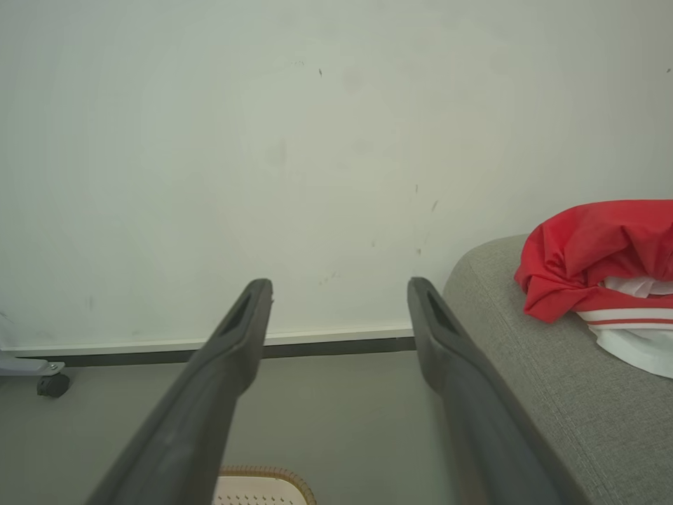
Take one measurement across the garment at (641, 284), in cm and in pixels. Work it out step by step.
Actual size: about 13.3 cm
Opposite edges: (620, 357), (667, 200)
Size in the image = sqrt((667 - 620)^2 + (357 - 200)^2) = 164 px
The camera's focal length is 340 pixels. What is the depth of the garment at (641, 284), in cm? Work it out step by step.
Distance from the camera = focal length * actual size / size in the image = 340 * 13.3 / 164 = 27.6 cm
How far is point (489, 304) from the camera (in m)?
0.412
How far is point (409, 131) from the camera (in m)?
0.576
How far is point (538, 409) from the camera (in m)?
0.290
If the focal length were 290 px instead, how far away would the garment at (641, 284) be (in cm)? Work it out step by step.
Distance from the camera = focal length * actual size / size in the image = 290 * 13.3 / 164 = 23.5 cm
